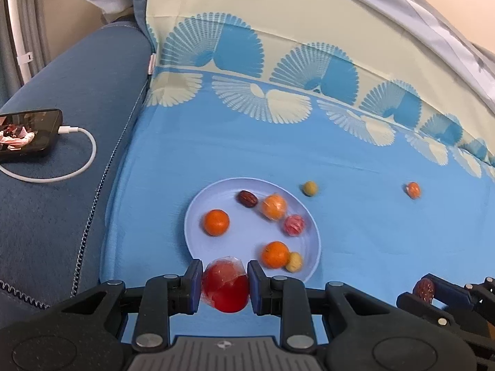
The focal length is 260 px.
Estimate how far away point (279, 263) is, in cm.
32.3
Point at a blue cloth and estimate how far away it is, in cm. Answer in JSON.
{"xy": [354, 222], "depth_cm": 42.1}
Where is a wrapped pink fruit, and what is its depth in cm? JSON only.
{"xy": [295, 225], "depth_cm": 36.6}
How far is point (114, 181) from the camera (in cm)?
36.8
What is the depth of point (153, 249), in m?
0.33
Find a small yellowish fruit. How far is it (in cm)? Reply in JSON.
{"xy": [293, 261], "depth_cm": 33.0}
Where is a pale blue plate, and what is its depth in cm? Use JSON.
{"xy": [196, 214], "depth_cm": 36.2}
